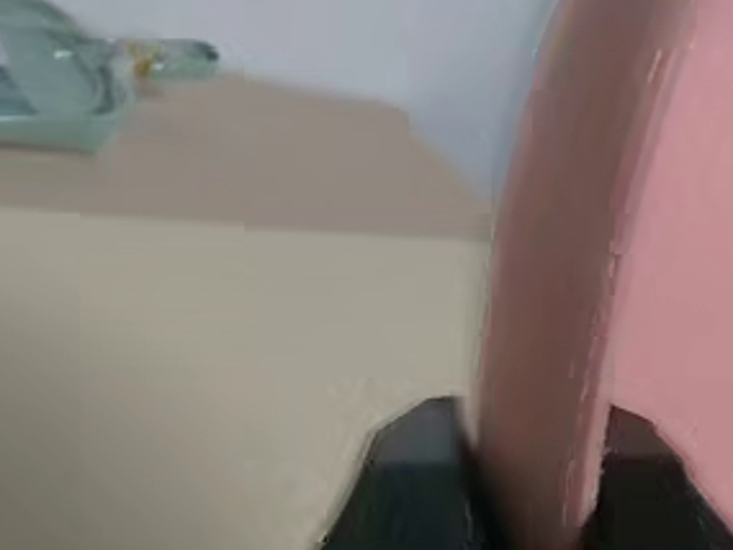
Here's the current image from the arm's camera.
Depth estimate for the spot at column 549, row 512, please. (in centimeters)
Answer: 6.8 centimeters
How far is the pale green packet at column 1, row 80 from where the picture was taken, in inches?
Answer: 20.8 inches
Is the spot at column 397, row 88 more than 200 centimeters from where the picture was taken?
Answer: No
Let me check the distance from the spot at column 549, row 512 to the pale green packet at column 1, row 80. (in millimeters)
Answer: 514 millimeters
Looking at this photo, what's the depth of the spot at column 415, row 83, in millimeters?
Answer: 871 millimeters
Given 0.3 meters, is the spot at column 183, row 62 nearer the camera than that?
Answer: No
